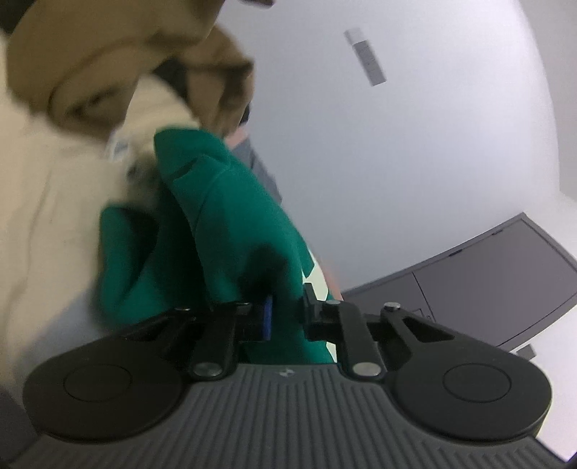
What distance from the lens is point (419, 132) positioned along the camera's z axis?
4.225 feet

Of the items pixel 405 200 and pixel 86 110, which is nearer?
pixel 86 110

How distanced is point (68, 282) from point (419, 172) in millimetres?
1608

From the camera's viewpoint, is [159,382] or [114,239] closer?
[159,382]

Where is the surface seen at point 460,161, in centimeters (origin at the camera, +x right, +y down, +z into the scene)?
(102.7, -44.9, 134.5)

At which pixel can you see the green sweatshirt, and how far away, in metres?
[230,223], 0.130 metres

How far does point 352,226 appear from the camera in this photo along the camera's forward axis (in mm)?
1615

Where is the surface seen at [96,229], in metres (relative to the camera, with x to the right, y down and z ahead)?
(-0.162, -0.005, 0.179)

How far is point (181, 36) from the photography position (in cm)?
23.3

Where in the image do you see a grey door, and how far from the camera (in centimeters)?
(487,282), 132.0 centimeters

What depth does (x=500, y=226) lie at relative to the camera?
1.544 metres

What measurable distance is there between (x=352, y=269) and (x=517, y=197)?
4.568 feet

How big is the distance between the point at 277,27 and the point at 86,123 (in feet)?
4.284

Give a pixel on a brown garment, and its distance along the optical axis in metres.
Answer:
(108,54), 0.148 metres

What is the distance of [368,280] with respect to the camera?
182.7 centimetres

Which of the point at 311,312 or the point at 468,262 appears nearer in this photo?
the point at 311,312

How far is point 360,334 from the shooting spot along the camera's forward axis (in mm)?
78

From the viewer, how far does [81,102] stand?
145mm

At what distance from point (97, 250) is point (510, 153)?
202.7 cm

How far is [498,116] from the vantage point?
45.67 inches
